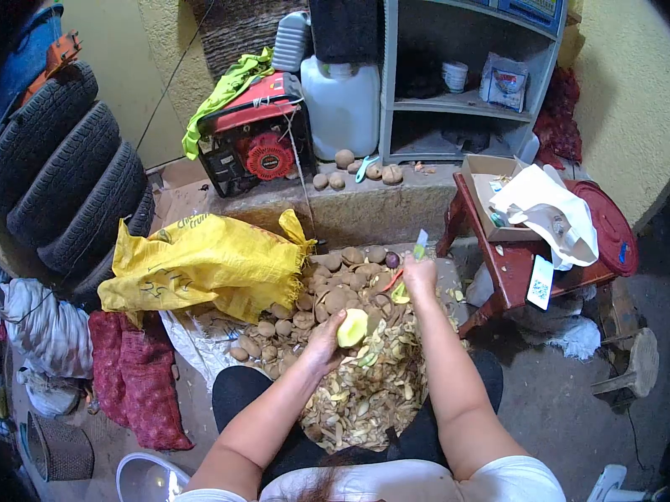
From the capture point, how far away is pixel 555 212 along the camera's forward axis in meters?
0.49

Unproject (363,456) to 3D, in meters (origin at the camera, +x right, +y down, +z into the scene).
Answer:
(0.047, 0.378, 0.361)

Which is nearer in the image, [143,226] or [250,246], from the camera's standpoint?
[250,246]

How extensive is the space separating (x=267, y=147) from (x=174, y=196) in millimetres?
780

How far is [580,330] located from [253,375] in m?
1.30

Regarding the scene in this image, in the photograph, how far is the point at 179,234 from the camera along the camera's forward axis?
2.447 ft

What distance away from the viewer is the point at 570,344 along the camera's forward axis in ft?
2.32

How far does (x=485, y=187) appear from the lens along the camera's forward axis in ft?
2.21

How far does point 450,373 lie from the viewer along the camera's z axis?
0.32 m

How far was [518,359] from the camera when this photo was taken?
0.74 metres

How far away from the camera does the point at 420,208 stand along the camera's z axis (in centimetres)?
90.3

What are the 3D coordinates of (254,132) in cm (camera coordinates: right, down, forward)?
(-25.8, -37.8, 73.0)

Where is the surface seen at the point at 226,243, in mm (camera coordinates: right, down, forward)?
(-290, -20, 646)

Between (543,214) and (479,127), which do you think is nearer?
(543,214)

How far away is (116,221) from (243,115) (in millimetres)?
665

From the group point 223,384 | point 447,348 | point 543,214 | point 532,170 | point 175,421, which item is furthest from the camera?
point 175,421

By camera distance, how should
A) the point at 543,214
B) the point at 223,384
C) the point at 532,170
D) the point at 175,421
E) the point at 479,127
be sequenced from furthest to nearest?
the point at 479,127, the point at 175,421, the point at 532,170, the point at 543,214, the point at 223,384

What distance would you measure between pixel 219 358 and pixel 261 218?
20.46 inches

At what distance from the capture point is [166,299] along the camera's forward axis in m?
0.63

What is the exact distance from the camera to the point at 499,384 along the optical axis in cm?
71.2

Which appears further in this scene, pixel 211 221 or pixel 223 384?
pixel 211 221

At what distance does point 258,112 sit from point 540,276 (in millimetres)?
865

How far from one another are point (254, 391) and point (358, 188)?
26.23 inches
